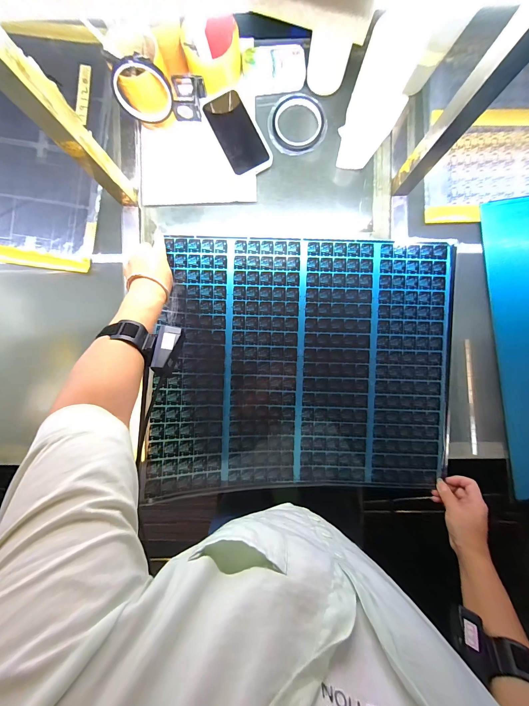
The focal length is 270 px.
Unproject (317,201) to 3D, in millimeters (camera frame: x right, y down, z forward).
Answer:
(100, -284, 501)

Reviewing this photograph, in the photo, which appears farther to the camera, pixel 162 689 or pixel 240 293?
pixel 240 293

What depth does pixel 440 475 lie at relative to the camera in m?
0.508

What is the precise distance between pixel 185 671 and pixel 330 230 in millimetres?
572

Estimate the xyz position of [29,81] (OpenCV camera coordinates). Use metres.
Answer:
(-0.241, -0.278, 0.272)

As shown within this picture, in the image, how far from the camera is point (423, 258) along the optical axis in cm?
49.7

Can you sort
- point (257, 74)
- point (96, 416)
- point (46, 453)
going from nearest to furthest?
point (46, 453) → point (96, 416) → point (257, 74)

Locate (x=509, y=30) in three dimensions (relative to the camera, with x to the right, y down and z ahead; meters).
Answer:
(0.235, -0.309, 0.255)

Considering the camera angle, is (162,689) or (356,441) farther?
(356,441)

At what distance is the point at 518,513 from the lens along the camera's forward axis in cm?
117.4

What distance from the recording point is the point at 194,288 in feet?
1.658

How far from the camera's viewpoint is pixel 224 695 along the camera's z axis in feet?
0.492

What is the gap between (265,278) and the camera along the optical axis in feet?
1.643

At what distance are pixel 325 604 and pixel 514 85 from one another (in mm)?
847

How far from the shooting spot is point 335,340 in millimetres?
504

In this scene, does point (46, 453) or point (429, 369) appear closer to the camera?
point (46, 453)

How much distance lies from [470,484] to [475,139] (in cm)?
63.3

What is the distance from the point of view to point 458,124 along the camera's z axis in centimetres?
33.6

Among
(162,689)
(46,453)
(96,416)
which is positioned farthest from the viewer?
(96,416)

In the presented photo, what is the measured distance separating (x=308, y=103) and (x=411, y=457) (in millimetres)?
694

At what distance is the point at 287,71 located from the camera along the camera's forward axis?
47.0 centimetres

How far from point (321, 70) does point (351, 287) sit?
37.9cm

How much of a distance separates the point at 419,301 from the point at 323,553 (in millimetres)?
443
